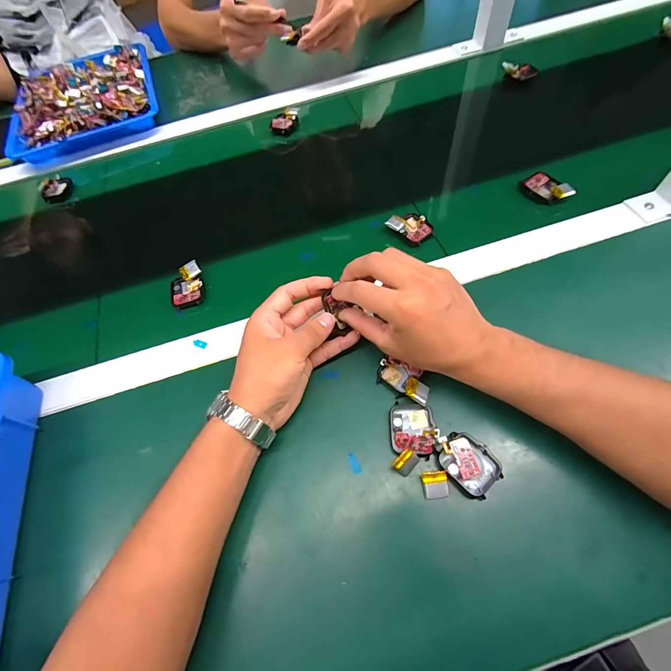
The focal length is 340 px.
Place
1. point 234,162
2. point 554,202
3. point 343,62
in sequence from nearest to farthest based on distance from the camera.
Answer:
point 554,202 < point 343,62 < point 234,162

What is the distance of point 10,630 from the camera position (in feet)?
0.872

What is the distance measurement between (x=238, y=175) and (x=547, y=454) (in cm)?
107.5

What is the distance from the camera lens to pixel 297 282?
1.029ft

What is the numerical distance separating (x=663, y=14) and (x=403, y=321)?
73.1cm

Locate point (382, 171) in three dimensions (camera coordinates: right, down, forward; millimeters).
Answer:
(345, -1195, 2507)

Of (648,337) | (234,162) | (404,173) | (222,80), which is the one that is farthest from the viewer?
(404,173)

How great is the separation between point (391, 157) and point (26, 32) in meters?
1.965

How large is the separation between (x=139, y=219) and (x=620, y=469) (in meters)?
1.240

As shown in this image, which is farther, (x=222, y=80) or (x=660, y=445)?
(x=222, y=80)

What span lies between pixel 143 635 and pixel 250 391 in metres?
0.157

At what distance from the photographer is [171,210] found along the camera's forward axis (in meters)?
1.074

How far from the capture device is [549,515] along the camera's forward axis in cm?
26.6

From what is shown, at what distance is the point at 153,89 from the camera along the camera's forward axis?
0.594 meters

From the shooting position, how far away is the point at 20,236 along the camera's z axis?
2.483 feet

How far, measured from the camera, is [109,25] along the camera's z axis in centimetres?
104.4

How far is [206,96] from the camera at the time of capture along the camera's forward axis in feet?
2.015

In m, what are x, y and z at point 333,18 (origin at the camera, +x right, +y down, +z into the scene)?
(-0.003, -0.481, 0.524)

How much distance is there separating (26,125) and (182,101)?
253 mm

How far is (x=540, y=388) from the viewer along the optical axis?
25.5 centimetres

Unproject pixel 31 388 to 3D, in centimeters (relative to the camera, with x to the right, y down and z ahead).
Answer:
(-30.1, 5.2, 34.1)

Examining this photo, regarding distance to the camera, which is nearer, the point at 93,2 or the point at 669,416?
the point at 669,416

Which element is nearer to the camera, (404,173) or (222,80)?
(222,80)
